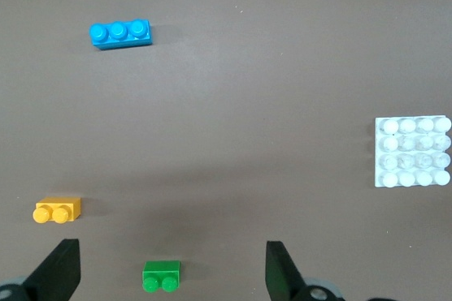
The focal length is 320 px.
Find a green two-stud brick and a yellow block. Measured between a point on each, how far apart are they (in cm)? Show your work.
Green two-stud brick: at (161, 277), depth ≈ 53.2 cm
Yellow block: at (58, 210), depth ≈ 51.1 cm
Offset in the image plane ≈ 20.4 cm
Depth offset = 53.2 − 51.1 = 2.1 cm
Distance = √(offset in the image plane² + depth offset²) = √(20.4² + 2.1²) = 20.5 cm
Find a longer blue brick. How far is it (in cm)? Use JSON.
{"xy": [120, 32], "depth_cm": 49.3}
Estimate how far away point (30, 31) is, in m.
0.54
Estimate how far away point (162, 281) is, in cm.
52.5
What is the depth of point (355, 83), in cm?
56.2
